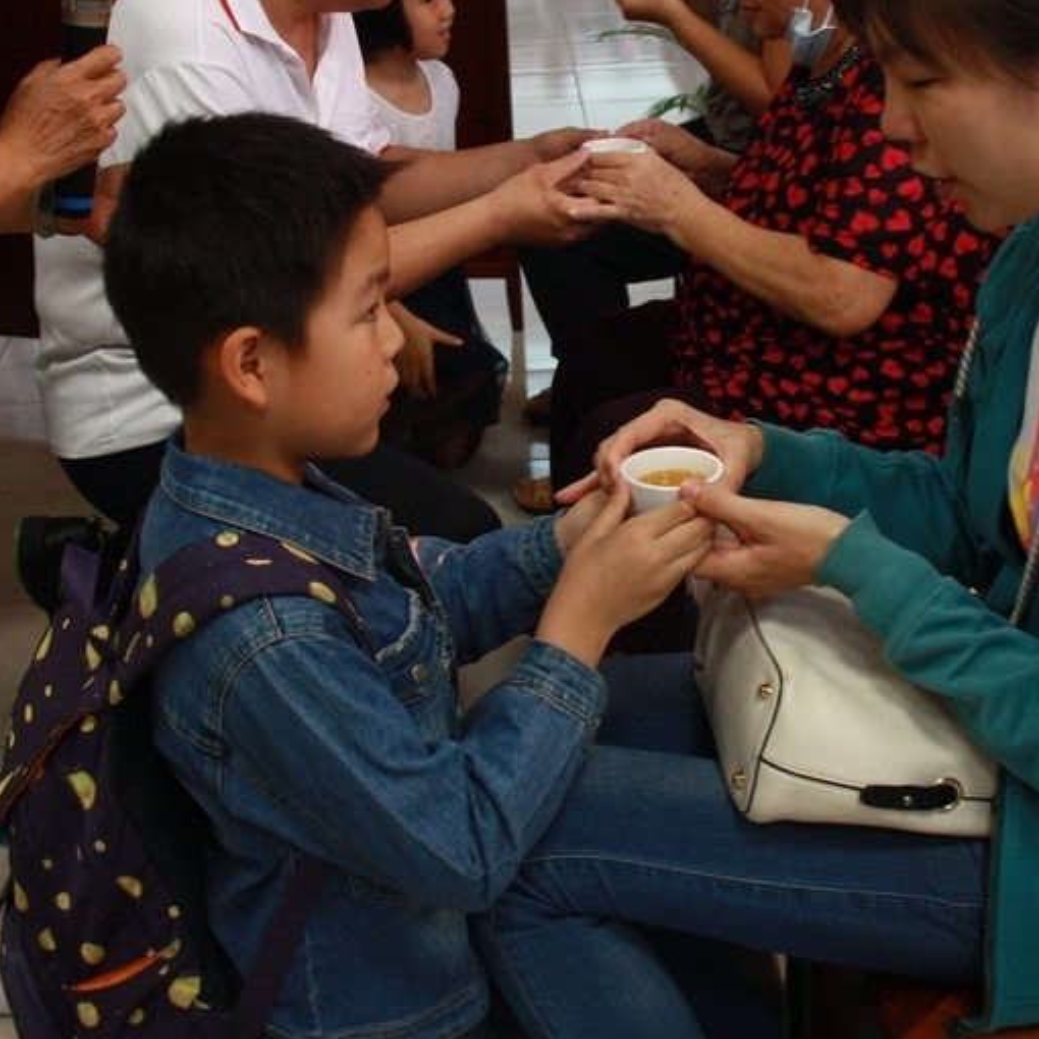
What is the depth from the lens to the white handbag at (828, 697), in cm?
149.9
